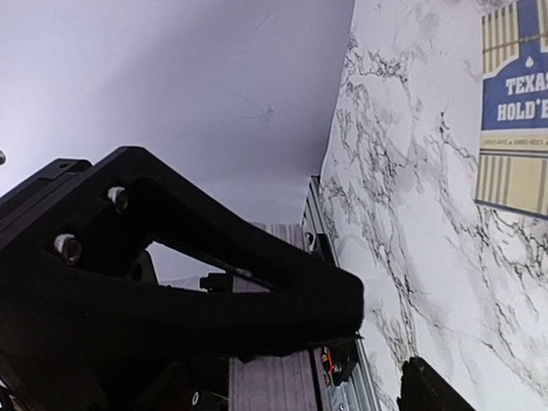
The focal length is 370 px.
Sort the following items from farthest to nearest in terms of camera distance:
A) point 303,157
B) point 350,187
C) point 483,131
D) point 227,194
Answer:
1. point 227,194
2. point 303,157
3. point 350,187
4. point 483,131

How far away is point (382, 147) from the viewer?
1.019ft

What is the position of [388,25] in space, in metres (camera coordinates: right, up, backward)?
(0.102, 0.162, -0.296)

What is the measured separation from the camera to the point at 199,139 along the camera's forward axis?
0.550 meters

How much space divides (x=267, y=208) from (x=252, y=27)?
30.4 cm

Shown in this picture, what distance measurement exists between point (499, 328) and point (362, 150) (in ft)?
0.797

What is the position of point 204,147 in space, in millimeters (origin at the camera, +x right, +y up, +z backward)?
(-108, 88, -559)

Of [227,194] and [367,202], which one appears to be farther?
[227,194]

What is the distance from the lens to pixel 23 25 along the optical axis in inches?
16.22

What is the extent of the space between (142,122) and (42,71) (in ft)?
0.600

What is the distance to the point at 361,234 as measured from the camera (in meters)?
0.358

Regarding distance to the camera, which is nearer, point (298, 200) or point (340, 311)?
point (340, 311)

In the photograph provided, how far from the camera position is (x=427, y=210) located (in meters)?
0.231

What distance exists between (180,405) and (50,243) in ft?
0.176

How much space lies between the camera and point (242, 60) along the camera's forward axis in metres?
0.473

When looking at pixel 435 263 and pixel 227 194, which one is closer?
pixel 435 263

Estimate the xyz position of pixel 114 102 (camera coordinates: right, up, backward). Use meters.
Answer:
(-0.239, 0.151, -0.505)

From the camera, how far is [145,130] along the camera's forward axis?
53.8 cm

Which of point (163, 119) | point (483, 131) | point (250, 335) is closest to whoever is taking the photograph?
point (250, 335)

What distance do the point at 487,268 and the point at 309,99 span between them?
1.284 feet

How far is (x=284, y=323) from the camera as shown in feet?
0.219

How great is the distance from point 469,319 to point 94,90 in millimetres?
541

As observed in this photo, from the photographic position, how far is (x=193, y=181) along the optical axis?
1.966ft
